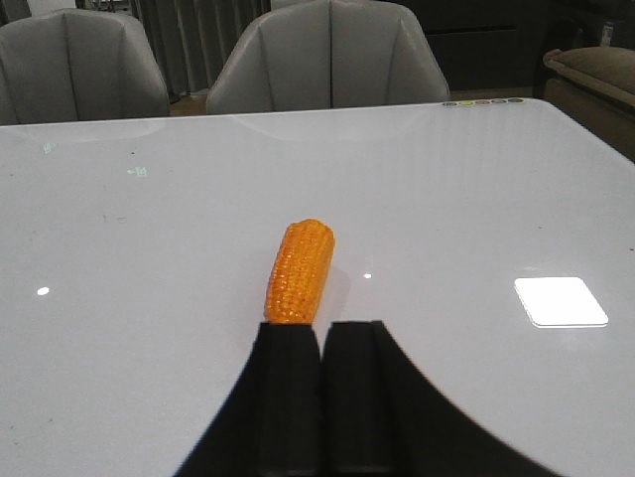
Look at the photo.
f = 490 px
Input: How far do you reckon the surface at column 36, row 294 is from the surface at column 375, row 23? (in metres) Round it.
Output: That's roughly 0.82 metres.
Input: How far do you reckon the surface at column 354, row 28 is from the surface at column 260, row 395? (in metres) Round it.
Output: That's roughly 1.02 metres.
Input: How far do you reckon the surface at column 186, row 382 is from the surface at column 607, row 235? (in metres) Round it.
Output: That's roughly 0.40 metres.
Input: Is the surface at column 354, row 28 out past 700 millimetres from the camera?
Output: Yes
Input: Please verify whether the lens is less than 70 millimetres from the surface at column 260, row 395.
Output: No
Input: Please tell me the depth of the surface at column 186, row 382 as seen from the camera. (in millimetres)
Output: About 341 millimetres from the camera.
